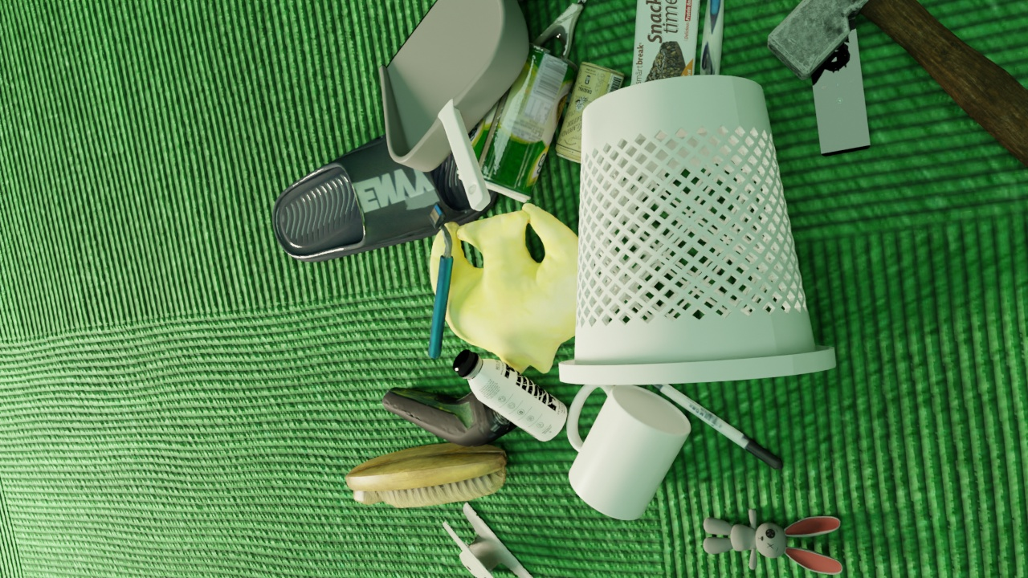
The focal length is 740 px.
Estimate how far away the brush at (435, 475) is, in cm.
74.4
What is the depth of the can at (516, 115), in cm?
62.2
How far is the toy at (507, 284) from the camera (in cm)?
66.7
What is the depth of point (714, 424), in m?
0.63
